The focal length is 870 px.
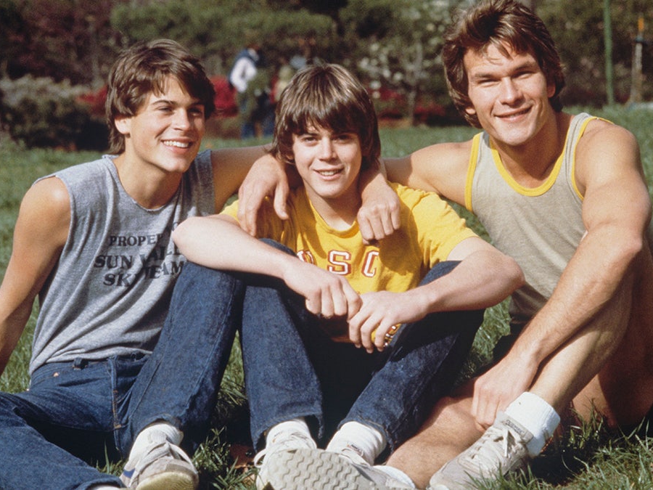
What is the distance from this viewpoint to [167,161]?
2979 mm

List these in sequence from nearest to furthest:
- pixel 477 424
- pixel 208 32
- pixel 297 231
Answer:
pixel 477 424, pixel 297 231, pixel 208 32

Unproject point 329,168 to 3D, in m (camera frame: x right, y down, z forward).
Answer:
(0.01, -0.25, 2.88)

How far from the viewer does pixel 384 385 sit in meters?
2.52

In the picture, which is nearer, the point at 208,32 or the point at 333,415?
the point at 333,415

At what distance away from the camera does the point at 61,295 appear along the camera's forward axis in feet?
9.72

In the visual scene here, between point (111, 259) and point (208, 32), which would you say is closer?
point (111, 259)

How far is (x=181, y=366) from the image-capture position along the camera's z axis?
2.54 m

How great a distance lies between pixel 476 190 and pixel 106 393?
1419mm

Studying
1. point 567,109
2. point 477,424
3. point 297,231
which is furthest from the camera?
point 567,109

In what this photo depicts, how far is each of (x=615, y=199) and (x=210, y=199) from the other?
1.46m

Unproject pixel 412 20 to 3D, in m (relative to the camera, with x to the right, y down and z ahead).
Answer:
(1.74, -4.54, 17.56)

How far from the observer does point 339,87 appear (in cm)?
291

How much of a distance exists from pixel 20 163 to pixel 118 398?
7946 millimetres

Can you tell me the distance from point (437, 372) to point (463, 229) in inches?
19.9

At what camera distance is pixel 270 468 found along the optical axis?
217 cm

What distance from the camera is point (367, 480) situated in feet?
7.19

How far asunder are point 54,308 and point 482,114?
1.59 m

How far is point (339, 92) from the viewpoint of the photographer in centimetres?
289

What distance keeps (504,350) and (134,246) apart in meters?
1.35

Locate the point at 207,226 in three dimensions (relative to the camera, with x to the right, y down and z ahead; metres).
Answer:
(-0.37, -0.06, 2.73)

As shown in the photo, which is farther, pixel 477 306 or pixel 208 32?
pixel 208 32

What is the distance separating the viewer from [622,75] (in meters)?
20.6
